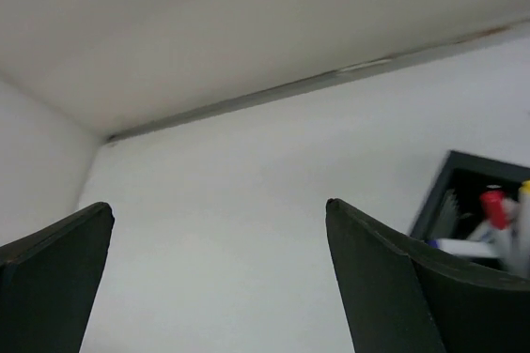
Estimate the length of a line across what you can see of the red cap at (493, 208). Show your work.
True size ≈ 3.0 cm
Opposite edges: (490, 190), (497, 228)
Size in pixels = √((497 - 490)² + (228 - 190)²) = 39 px
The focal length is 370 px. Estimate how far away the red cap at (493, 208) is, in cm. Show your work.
Distance = focal length · true size / size in pixels = 370 · 3.0 / 39 = 28.5 cm
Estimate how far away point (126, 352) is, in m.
0.57
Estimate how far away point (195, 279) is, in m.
0.56
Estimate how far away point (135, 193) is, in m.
0.74
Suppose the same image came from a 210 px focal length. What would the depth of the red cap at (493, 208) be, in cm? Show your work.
Distance = focal length · true size / size in pixels = 210 · 3.0 / 39 = 16.2 cm
